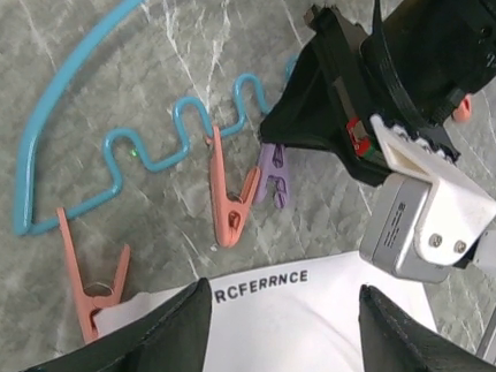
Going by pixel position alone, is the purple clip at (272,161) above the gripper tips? Yes.
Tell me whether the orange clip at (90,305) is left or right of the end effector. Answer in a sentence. To grasp the orange clip at (90,305), the jaws have to slide left.
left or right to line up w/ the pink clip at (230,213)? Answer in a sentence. With respect to the fingers, the pink clip at (230,213) is located on the left.
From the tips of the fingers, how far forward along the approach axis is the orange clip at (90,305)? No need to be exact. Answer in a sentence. The forward offset of the orange clip at (90,305) from the gripper's fingertips along the gripper's axis is 4 cm.
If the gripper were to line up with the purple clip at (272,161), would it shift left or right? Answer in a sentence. Relative to the end effector, the purple clip at (272,161) falls on the left.
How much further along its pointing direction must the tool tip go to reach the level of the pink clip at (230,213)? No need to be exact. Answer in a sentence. For the fingertips to be even with the pink clip at (230,213), the arm must advance 12 cm.
